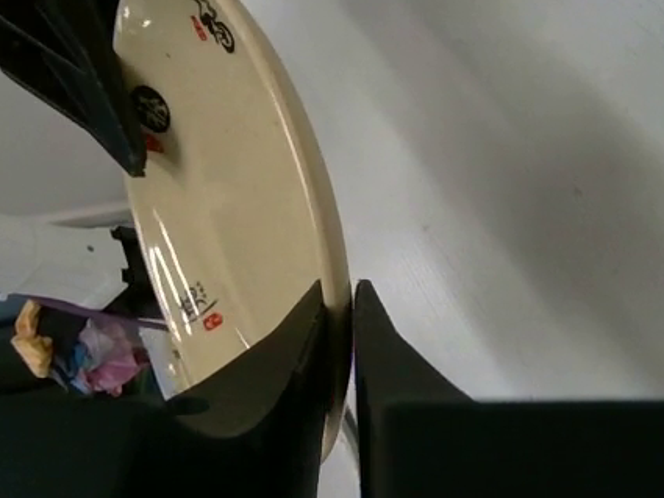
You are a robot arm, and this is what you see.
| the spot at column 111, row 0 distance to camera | 22.7 centimetres |
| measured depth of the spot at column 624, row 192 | 26.1 centimetres |
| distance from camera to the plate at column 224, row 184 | 20.1 centimetres |
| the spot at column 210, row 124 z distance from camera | 19.3 centimetres |
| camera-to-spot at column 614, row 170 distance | 26.3 centimetres |
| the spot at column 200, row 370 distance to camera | 23.2 centimetres |
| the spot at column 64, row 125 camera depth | 85.7 centimetres |
